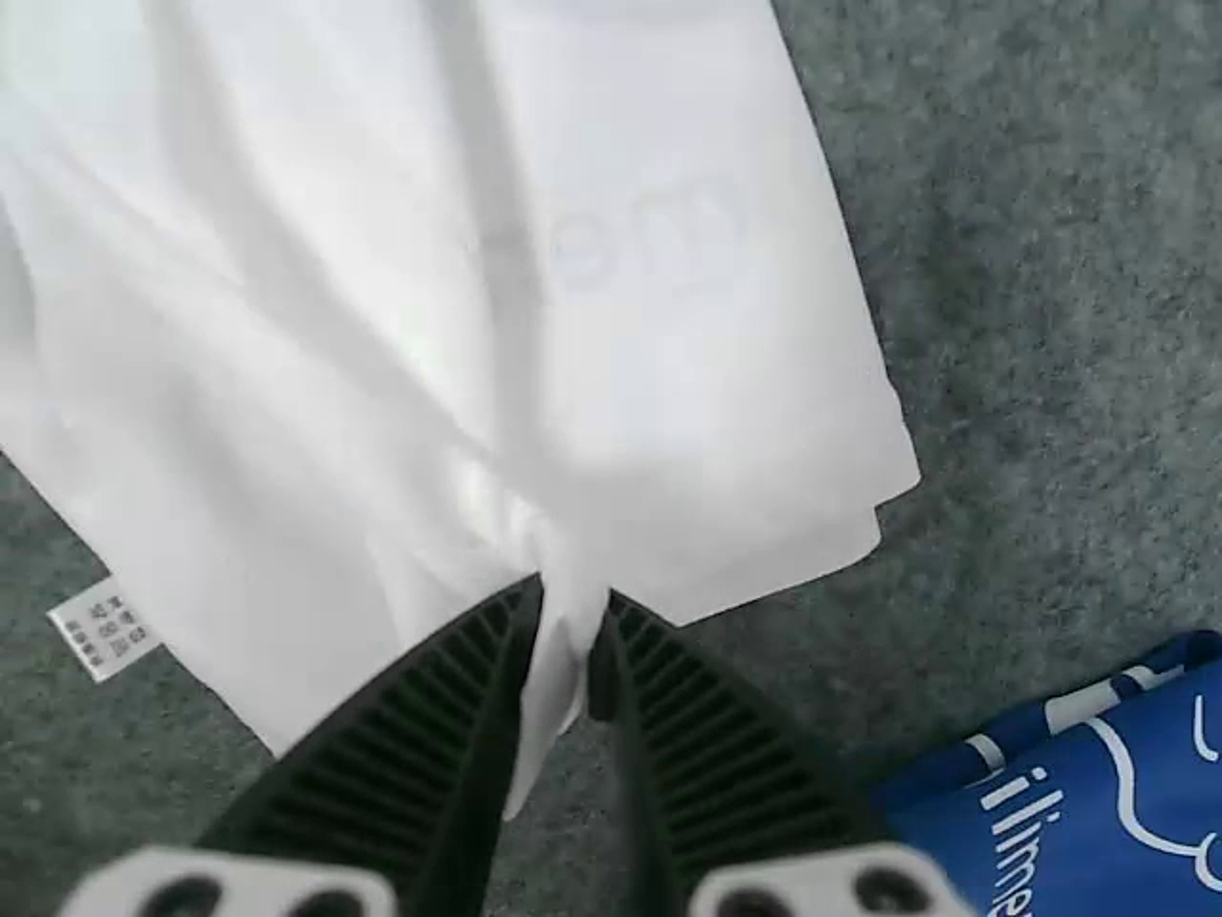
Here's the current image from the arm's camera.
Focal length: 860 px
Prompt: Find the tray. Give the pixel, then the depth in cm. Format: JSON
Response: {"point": null, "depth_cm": null}

Prompt: Find the white shirt and give the pixel. Format: JSON
Response: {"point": [480, 289]}

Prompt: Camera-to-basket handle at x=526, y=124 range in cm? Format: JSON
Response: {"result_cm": null}

Prompt: Check whether the camera can see a care label. Format: JSON
Response: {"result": true}

